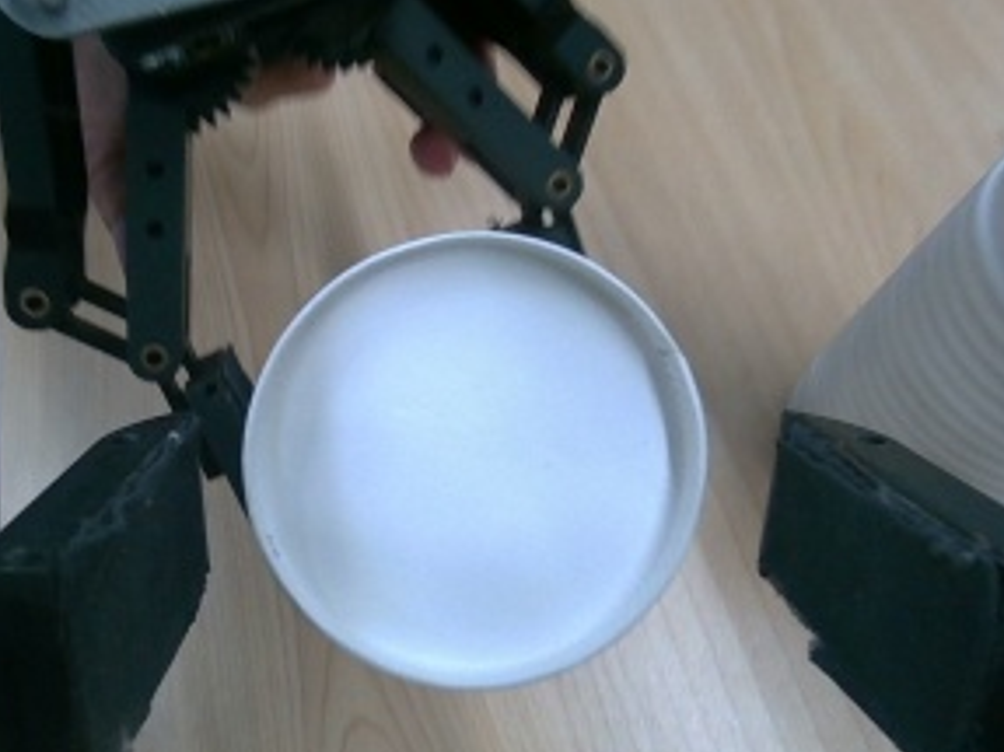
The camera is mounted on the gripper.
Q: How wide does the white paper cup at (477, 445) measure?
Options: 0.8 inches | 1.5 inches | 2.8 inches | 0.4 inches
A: 2.8 inches
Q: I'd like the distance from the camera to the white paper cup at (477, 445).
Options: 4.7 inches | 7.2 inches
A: 4.7 inches
